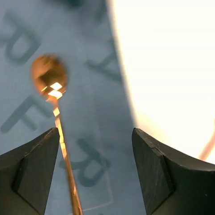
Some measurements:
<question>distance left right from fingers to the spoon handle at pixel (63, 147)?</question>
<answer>41 millimetres left.</answer>
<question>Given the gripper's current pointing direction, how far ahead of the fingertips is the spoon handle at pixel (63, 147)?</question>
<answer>Still 27 millimetres.</answer>
